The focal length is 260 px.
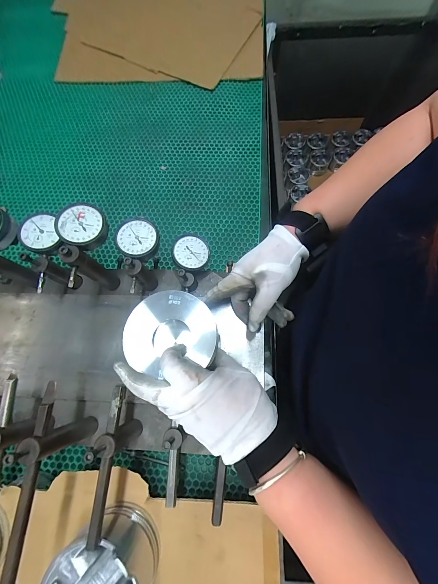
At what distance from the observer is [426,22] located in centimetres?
115.9

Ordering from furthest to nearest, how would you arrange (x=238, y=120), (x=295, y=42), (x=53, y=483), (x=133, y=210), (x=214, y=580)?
(x=295, y=42) → (x=238, y=120) → (x=133, y=210) → (x=53, y=483) → (x=214, y=580)

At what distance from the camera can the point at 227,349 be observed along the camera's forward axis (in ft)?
1.17

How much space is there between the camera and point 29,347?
0.38 metres

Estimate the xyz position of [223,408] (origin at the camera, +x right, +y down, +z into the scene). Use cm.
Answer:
(0.4, 10.8, 23.8)

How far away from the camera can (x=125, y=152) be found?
67.0 cm

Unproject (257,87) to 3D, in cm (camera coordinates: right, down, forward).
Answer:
(11.7, -63.1, 79.2)

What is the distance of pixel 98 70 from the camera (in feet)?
2.90

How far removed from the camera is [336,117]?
1.78 meters

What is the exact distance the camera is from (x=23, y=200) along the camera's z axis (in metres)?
0.63

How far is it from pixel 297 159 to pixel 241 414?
67.19 inches

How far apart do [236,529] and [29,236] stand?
0.45 meters

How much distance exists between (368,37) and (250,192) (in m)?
1.94

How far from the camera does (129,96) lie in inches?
29.80

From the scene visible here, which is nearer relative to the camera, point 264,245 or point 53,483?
point 264,245

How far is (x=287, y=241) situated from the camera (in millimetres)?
300

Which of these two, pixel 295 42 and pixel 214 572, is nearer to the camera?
pixel 214 572

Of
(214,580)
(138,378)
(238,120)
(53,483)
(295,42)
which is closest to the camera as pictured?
(138,378)

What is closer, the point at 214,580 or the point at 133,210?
the point at 214,580

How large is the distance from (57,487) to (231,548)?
239 millimetres

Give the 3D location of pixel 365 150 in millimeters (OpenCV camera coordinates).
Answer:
(176, -171, 309)

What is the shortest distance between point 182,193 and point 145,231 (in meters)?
0.32

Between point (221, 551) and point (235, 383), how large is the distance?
0.24m
